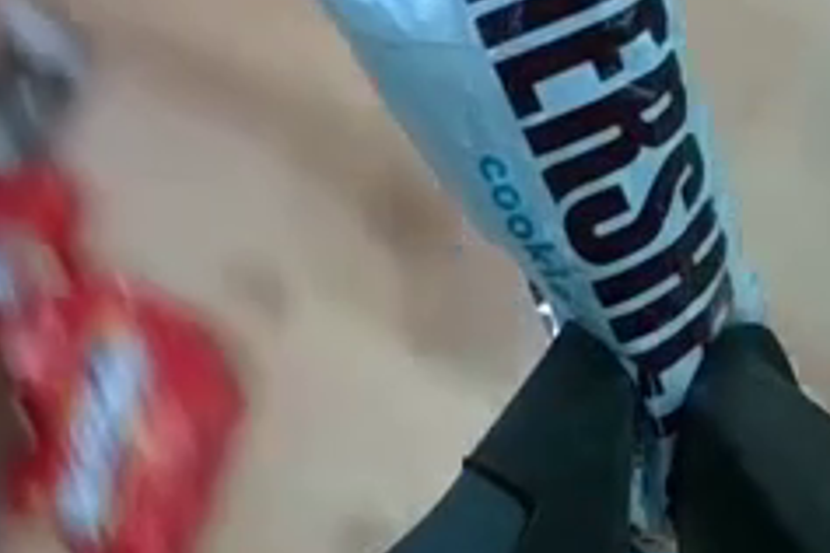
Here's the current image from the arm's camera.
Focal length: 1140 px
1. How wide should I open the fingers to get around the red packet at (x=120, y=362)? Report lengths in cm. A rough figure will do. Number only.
6
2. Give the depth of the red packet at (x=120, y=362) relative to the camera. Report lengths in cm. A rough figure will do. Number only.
32
